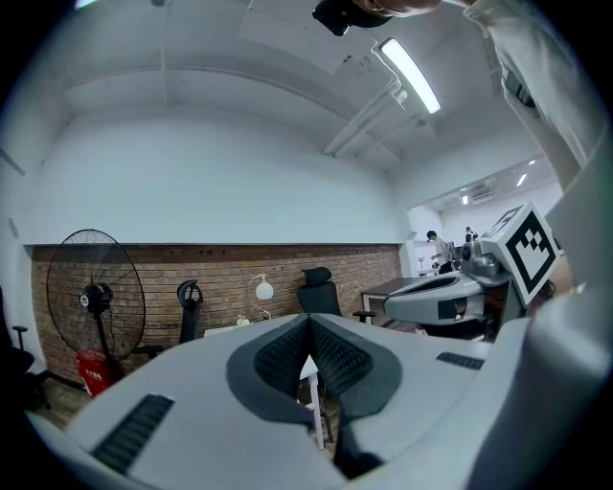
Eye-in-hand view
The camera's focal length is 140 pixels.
Prompt: Can you tell if the point at 230,318 is more than 0.52 meters away from the camera?
Response: Yes

Prompt: Okay, the point at 228,256 versus the point at 303,221: which one's closer to the camera?
Response: point at 228,256

Prompt: Depth-wise, which is further back, the point at 320,157 or the point at 239,187?
Response: point at 320,157

Prompt: is the point at 357,190 closer than 5 meters to the camera
Response: Yes

